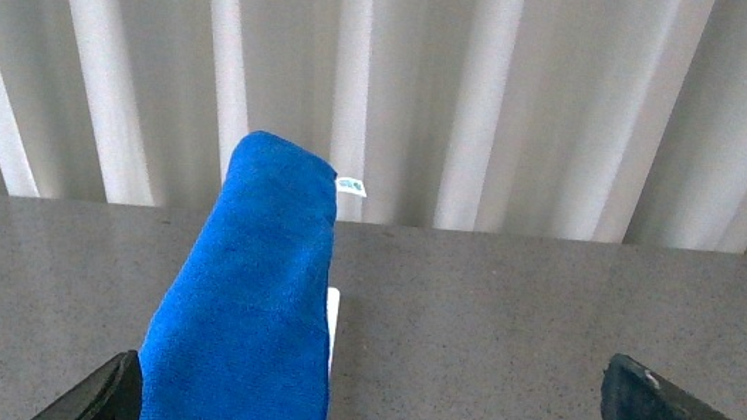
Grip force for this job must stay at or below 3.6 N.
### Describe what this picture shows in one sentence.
A blue towel with a small white tag stands draped over something on a speckled grey surface, with pale curtains behind it and dark gripper tips at the lower corners.

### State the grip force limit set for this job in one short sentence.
The grip force limit is 3.6 N.

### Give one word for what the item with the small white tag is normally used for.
Drying

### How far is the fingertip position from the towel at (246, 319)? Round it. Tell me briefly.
The separation between the fingertips and the towel at (246, 319) measures 0.22 m.

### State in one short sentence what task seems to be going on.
The gripper seems to be getting ready to handle the draped blue towel.

